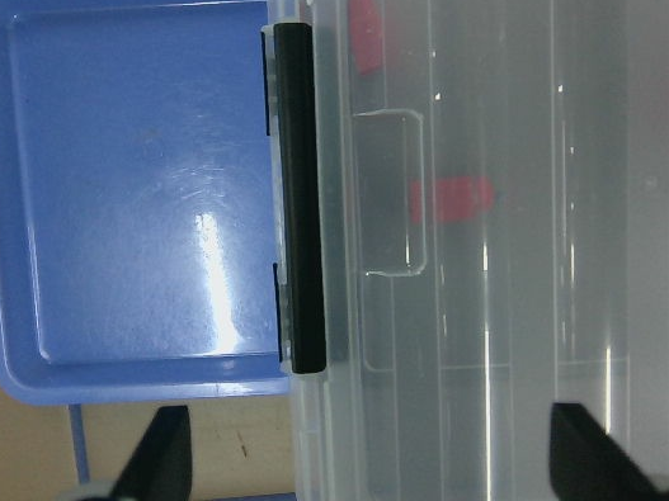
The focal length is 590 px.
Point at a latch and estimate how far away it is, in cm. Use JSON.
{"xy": [301, 195], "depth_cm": 29.7}
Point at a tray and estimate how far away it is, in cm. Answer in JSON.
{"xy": [136, 170], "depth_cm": 46.8}
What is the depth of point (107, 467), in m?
0.491
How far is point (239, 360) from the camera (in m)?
0.479
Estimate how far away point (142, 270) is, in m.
0.475
